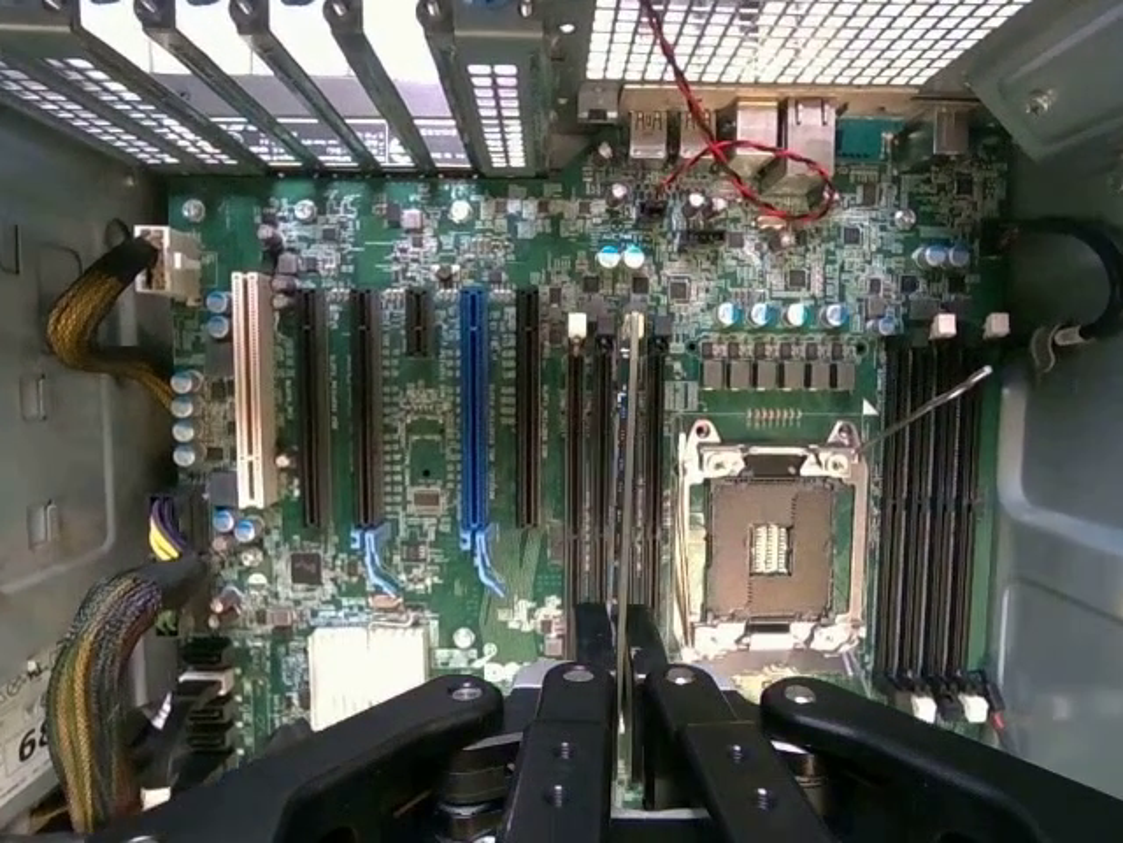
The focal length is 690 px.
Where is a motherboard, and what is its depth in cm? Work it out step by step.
Location: (478, 408)
Edges: (173, 455), (995, 415)
Span in the image = √((995 − 173)² + (455 − 415)²) = 823 px
Actual span ≈ 31.8 cm
Distance from the camera = focal length × actual span ÷ span in the image = 690 × 31.8 ÷ 823 = 26.7 cm
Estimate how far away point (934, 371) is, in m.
0.269
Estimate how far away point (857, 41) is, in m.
0.194
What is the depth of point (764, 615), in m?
0.274
